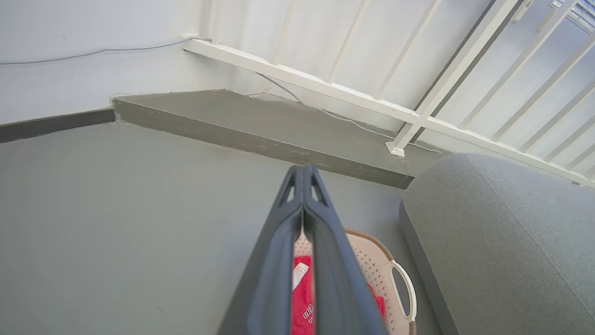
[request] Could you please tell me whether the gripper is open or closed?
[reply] Closed, or very nearly so.
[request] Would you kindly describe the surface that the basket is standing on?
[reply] It is standing on a smooth, plain grey floor.
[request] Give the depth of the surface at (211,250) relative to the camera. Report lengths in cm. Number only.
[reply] 50.5
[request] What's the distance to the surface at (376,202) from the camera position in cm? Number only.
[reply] 80.4
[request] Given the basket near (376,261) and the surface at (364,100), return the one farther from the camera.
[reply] surface at (364,100)
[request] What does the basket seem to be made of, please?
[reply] The basket seems to be made of light-coloured plastic.
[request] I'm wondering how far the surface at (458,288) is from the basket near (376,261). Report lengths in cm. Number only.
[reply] 16.9
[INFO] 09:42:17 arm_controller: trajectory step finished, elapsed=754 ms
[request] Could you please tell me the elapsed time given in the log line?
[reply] 754 ms
